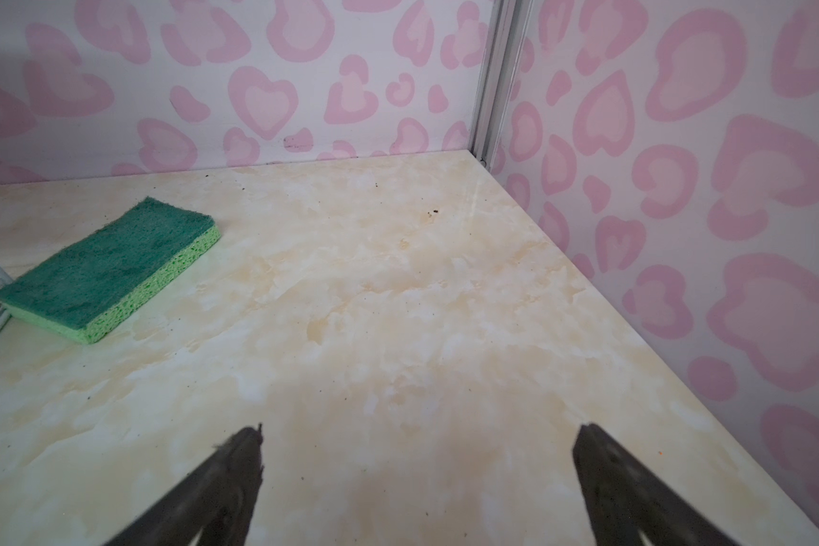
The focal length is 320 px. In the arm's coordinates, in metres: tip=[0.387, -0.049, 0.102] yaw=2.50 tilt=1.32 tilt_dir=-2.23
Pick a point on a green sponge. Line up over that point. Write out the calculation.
Green sponge: at (107, 267)
Spot straight below the gripper: (405, 529)
Gap right in the image ≈ -0.221 m
Gap up in the image ≈ 0.130 m
Image right, in the arm's axes = (cos(yaw), sin(yaw)) = (cos(2.50), sin(2.50)) = (-0.801, 0.598)
Image up, in the arm's axes = (-sin(yaw), cos(yaw)) = (-0.598, -0.801)
Move = gap right × image right + gap up × image up = -0.221 × (-0.801, 0.598) + 0.130 × (-0.598, -0.801) = (0.099, -0.236) m
New position = tip + move = (0.387, -0.049) + (0.099, -0.236) = (0.486, -0.285) m
Length of the move = √(0.099² + (-0.236)²) = 0.256 m
Already lined up (within 0.02 m)? 0.256 ≥ 0.02, so no
